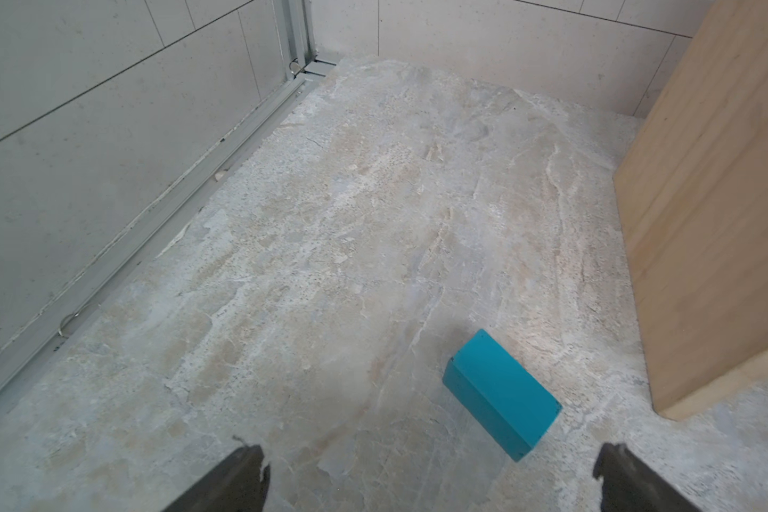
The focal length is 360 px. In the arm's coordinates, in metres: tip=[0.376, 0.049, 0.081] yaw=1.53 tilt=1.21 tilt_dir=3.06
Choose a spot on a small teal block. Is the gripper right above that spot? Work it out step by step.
Small teal block: pixel (500, 392)
Going straight down, the gripper lands at: (414, 511)
Error right in the picture: about 0.036 m
Error up in the picture: about 0.039 m
Picture right, in the arm's axes = (cos(yaw), sin(yaw)) = (cos(1.53), sin(1.53)) = (0.041, 0.999)
Picture up, in the arm's axes = (-sin(yaw), cos(yaw)) = (-0.999, 0.041)
Move = error right * picture right + error up * picture up = 0.036 * (0.041, 0.999) + 0.039 * (-0.999, 0.041) = (-0.037, 0.038) m
New position = tip + move = (0.376, 0.049) + (-0.037, 0.038) = (0.339, 0.087) m
Length of the move = sqrt((-0.037)^2 + 0.038^2) = 0.053 m
Lined up (within 0.02 m)? 0.053 >= 0.02, so no
